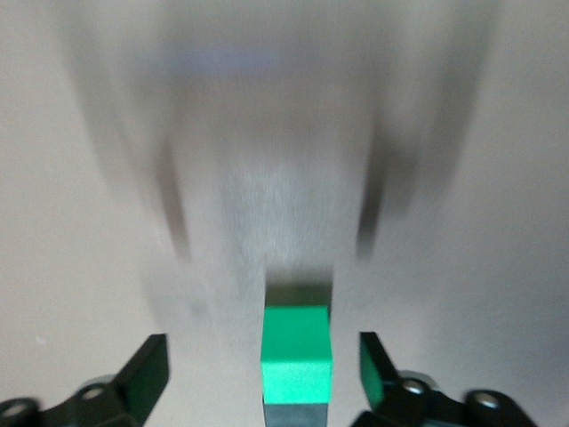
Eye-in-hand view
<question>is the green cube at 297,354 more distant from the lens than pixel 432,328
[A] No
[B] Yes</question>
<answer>A</answer>
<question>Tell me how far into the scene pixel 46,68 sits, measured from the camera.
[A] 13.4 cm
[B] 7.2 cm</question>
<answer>A</answer>
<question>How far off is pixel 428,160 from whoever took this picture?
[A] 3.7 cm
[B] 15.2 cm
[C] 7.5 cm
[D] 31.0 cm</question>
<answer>B</answer>
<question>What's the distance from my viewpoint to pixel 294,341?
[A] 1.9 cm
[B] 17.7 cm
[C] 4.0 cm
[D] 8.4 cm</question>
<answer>B</answer>
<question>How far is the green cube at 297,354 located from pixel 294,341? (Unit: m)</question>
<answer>0.009 m</answer>
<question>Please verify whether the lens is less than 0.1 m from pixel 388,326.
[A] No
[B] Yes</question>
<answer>A</answer>
